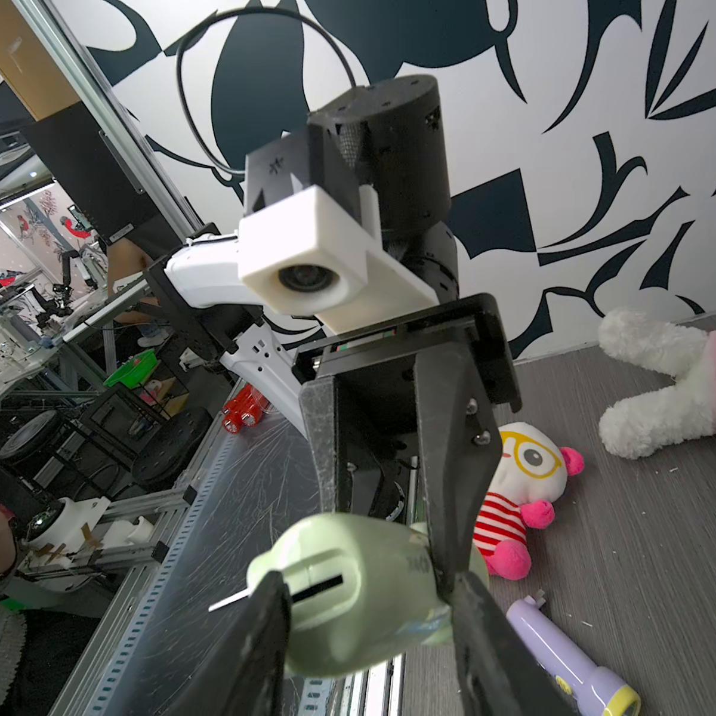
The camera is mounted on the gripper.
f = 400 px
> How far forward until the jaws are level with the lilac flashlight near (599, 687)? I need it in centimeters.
13.1
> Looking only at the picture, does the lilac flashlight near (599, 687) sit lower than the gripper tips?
yes
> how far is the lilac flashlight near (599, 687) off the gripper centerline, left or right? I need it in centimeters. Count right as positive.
19.1
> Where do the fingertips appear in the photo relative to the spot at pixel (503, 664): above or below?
above
